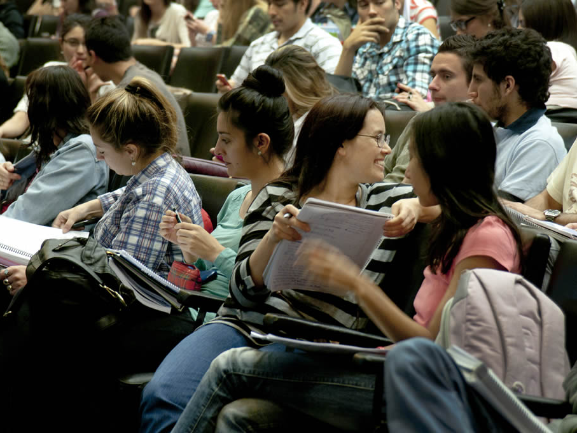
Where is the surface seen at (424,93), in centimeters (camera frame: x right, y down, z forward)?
(68, -62, 736)

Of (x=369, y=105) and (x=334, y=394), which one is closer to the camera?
(x=334, y=394)

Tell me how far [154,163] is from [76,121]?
1372 mm

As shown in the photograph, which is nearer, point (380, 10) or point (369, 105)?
point (369, 105)

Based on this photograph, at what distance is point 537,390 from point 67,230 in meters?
2.90

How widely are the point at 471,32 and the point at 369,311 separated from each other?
170 inches

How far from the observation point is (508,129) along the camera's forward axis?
208 inches

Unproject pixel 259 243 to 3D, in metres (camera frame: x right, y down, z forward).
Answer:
(-0.08, 0.07, 4.02)

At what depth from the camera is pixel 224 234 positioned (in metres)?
4.92

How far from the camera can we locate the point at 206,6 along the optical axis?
13737 millimetres

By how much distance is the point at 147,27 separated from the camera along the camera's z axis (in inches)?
527

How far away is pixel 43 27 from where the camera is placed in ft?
48.2

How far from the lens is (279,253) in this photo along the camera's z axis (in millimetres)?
3615

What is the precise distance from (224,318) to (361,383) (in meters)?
1.03

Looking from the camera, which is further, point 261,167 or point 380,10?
point 380,10

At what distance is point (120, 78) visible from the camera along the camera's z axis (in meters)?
8.46

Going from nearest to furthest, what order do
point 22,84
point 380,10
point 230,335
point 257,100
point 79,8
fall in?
point 230,335 < point 257,100 < point 380,10 < point 22,84 < point 79,8

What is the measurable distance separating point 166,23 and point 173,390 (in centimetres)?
942

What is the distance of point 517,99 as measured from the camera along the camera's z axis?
520 centimetres

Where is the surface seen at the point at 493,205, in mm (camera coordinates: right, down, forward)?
(477, -26, 3418)

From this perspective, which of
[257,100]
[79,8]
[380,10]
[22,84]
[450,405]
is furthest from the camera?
[79,8]

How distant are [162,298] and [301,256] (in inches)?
38.7

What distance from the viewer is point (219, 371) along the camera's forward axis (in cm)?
341
